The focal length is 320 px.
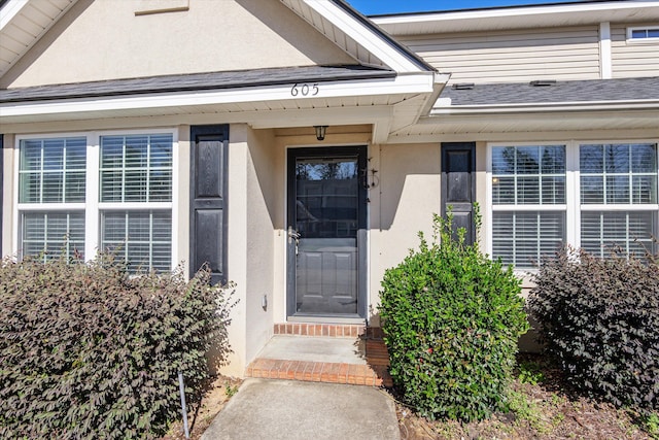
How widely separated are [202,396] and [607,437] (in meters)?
3.65

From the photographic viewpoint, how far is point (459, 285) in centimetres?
283

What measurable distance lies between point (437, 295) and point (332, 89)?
217 centimetres

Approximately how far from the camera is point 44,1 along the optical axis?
148 inches

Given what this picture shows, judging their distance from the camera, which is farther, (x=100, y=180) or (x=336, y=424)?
(x=100, y=180)

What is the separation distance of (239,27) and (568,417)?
514cm

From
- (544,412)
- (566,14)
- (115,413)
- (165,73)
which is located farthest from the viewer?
(566,14)

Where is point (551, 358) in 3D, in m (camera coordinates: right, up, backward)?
(2.46, -1.53, -3.51)

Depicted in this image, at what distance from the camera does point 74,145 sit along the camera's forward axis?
12.9ft

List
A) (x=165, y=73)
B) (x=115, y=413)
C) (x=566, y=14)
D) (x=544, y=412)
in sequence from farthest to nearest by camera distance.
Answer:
1. (x=566, y=14)
2. (x=165, y=73)
3. (x=544, y=412)
4. (x=115, y=413)

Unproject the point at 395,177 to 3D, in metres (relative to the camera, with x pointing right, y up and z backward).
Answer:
(0.91, 0.58, -4.35)

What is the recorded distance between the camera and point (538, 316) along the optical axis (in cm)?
349

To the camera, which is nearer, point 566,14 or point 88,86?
point 88,86

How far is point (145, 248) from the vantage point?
149 inches

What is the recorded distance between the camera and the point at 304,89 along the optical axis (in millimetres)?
3102

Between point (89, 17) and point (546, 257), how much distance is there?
6.27 m

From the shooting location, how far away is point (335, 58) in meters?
3.44

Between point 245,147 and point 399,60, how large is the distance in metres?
1.85

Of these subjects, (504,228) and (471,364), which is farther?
(504,228)

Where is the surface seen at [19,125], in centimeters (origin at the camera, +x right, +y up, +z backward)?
(-390, 119, -398)

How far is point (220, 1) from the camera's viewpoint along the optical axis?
360 cm

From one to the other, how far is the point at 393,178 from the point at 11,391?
4.32m

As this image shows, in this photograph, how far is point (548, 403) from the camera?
3.06 m
